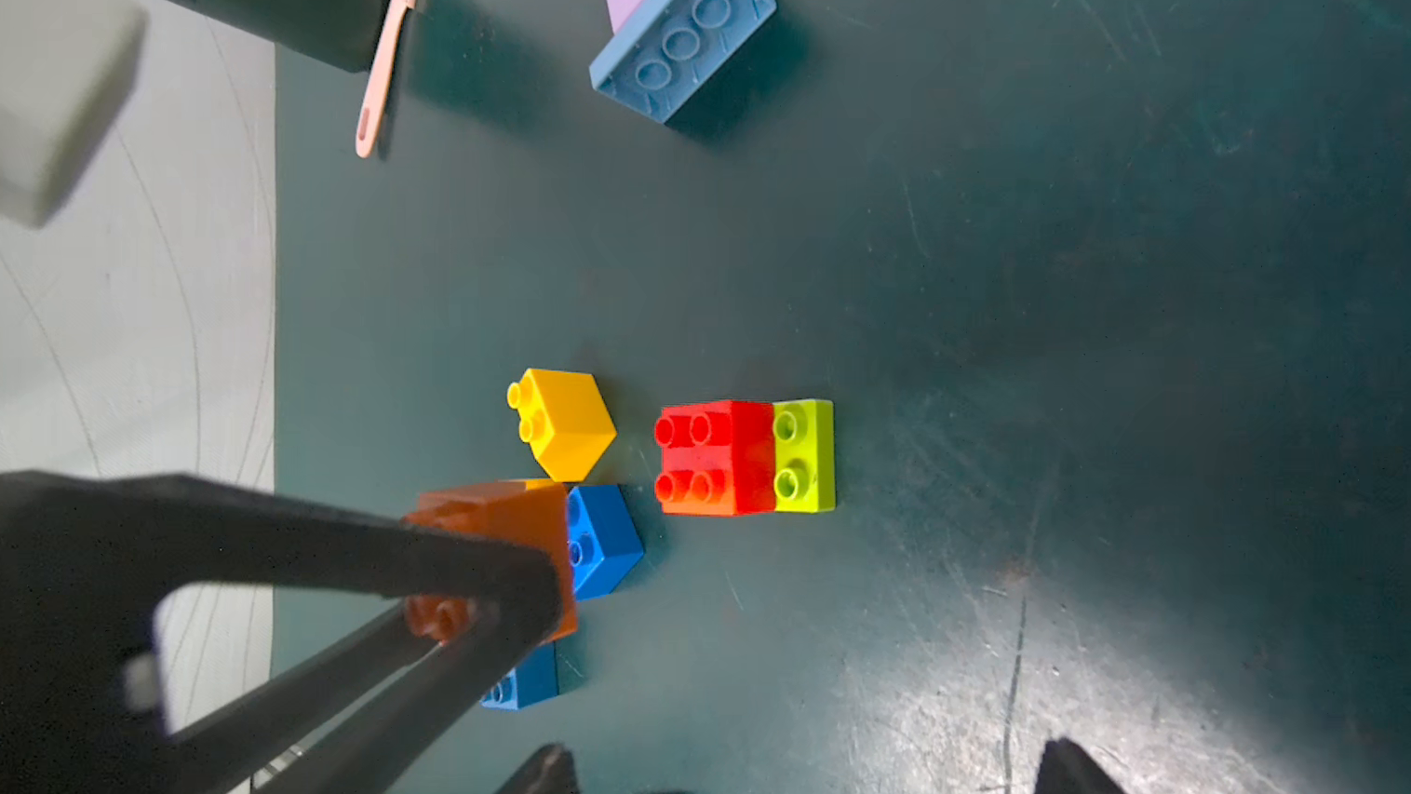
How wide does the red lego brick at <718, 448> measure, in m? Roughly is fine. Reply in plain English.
About 0.04 m across.
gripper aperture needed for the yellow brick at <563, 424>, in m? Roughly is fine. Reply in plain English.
Just about 0.03 m.
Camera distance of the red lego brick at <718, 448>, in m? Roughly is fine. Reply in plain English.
Maybe 0.19 m.
